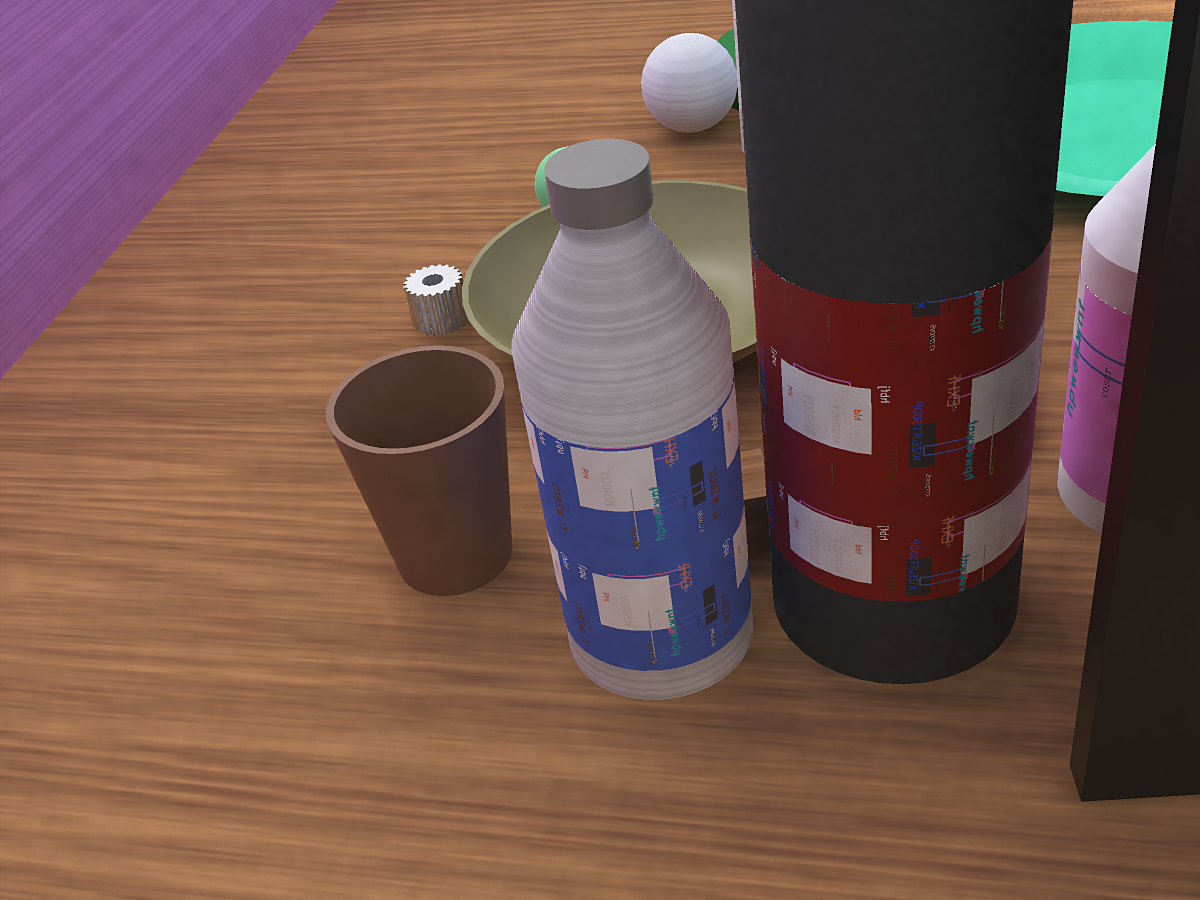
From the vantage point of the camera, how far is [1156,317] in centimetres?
31.3

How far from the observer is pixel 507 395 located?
0.634m

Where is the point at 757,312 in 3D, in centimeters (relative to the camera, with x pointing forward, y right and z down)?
(42.2, 4.8, -4.2)

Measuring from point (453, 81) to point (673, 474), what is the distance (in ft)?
1.908

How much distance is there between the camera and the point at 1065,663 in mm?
470

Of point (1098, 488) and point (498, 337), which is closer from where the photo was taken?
point (1098, 488)

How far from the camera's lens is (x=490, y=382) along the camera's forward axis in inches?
20.24

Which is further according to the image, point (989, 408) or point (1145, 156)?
point (1145, 156)

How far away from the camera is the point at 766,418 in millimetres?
443

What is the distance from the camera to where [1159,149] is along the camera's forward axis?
0.299 metres

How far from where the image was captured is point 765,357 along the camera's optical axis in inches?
16.73

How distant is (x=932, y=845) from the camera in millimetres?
420

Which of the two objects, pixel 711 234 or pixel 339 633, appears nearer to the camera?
pixel 339 633

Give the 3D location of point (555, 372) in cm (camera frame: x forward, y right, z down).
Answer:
(40.3, -1.3, -2.3)

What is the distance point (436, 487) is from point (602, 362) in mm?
118

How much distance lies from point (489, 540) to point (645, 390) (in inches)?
5.76

